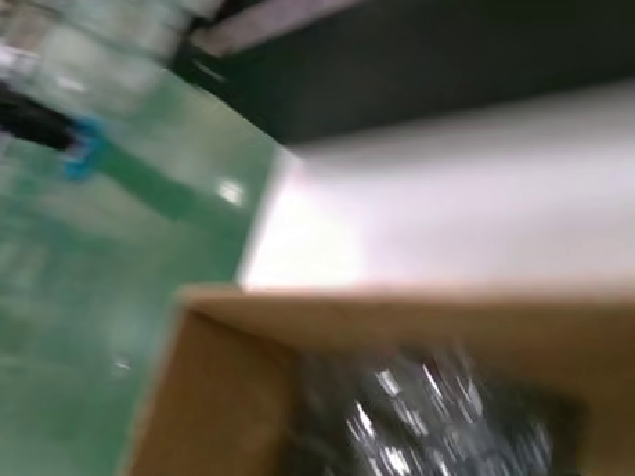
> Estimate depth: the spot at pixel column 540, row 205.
Approx. 0.358 m
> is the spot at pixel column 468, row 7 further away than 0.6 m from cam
No
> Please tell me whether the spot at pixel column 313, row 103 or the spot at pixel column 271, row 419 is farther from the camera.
The spot at pixel column 313, row 103
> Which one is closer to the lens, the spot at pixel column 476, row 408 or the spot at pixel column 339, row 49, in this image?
The spot at pixel column 476, row 408
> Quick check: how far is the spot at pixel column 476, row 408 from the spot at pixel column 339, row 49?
Approx. 0.268 m
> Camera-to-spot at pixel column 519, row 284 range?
Approx. 0.343 m
